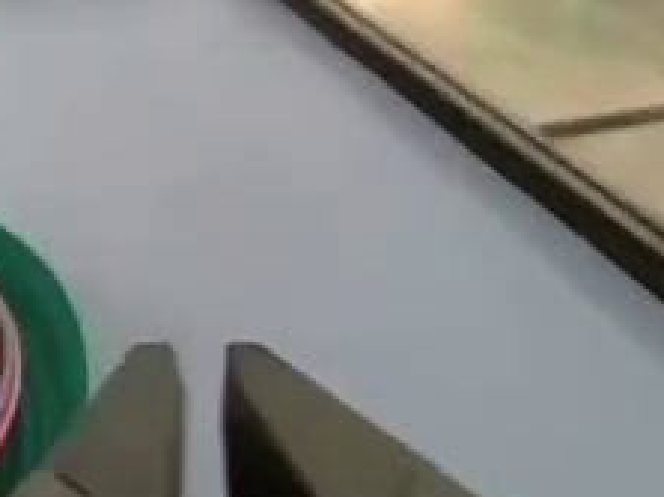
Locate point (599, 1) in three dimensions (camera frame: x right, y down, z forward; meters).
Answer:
(0.892, -0.857, 3.639)

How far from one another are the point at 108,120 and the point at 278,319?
183 millimetres

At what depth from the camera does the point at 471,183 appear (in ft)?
1.629

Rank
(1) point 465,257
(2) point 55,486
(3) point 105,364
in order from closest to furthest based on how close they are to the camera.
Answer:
1. (2) point 55,486
2. (3) point 105,364
3. (1) point 465,257

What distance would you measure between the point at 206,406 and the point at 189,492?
0.132 ft

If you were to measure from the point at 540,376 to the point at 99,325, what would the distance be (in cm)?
16.4

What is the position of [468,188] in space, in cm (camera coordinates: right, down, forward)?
(6.2, -2.9, 49.1)

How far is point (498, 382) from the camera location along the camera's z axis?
375mm

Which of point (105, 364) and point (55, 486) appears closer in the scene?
point (55, 486)

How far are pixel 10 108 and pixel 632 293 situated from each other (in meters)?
0.315

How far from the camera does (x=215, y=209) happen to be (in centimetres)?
44.6

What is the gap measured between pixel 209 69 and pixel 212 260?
0.198 meters

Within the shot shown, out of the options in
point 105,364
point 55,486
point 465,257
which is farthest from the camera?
point 465,257

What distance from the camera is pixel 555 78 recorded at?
303.9 centimetres

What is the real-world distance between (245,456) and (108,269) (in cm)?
31.5

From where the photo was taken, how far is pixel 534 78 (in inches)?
119.03

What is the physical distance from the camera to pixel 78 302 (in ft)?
1.230

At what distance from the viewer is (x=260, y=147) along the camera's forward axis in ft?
1.642

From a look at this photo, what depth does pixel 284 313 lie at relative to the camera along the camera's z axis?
38.9 centimetres

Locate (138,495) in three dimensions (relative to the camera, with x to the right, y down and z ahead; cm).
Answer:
(-1.4, 1.8, 7.0)

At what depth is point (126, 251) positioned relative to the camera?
40.9 cm

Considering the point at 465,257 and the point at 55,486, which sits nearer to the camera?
the point at 55,486
